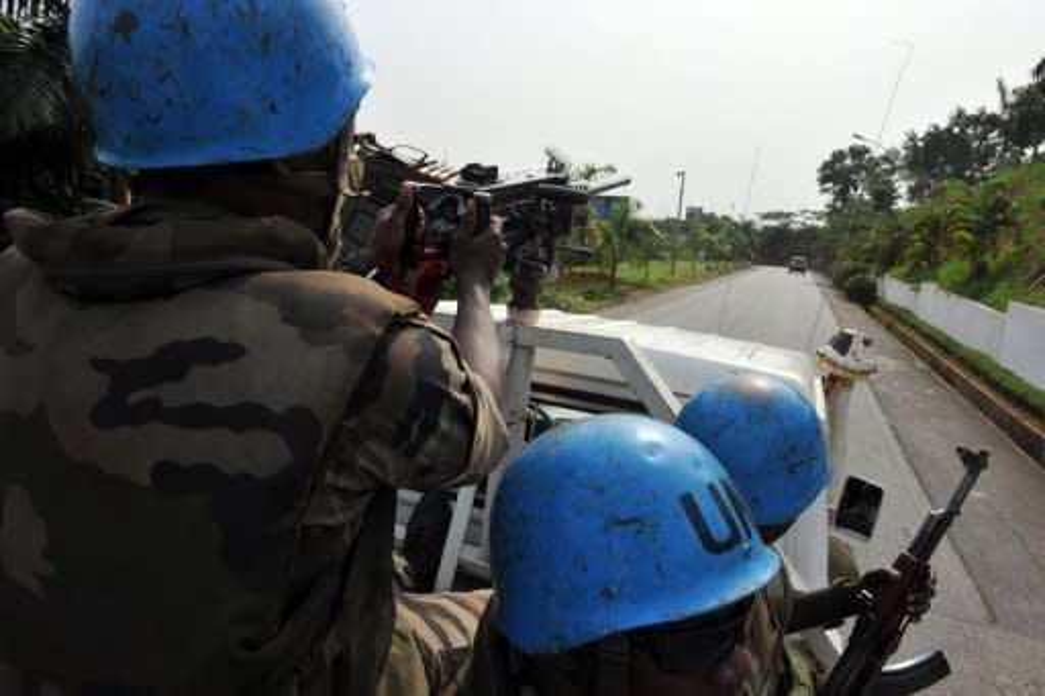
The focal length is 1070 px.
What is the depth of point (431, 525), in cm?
343.1
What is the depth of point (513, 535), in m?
2.287
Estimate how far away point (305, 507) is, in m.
1.844
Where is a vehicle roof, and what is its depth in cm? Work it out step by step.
Position in the image: (662, 348)
Edges: (437, 315), (813, 372)
Apparent size = √((813 − 437)² + (372 − 315)²) = 380 px
True size ≈ 135.0 cm
Distance from the camera = focal length × true size ÷ apparent size = 1070 × 135.0 ÷ 380 = 380.1 cm
